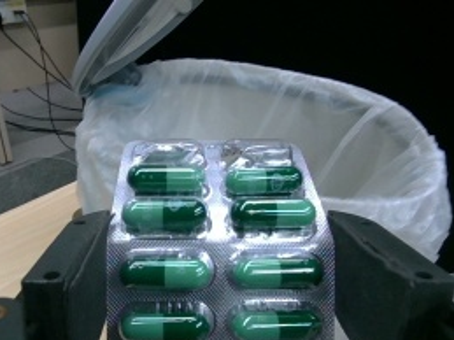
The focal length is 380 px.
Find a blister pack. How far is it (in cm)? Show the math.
Pixel: (221, 247)
Endpoints: (107, 272), (333, 272)
Span in pixels = 333 - 107 = 226 px
Actual span: about 5.2 cm
Depth = focal length * actual span / span in pixels = 380 * 5.2 / 226 = 8.7 cm
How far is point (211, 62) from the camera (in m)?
0.319
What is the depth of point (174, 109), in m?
0.302
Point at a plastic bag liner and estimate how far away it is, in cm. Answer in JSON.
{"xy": [207, 100], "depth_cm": 33.3}
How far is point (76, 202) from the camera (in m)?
0.541
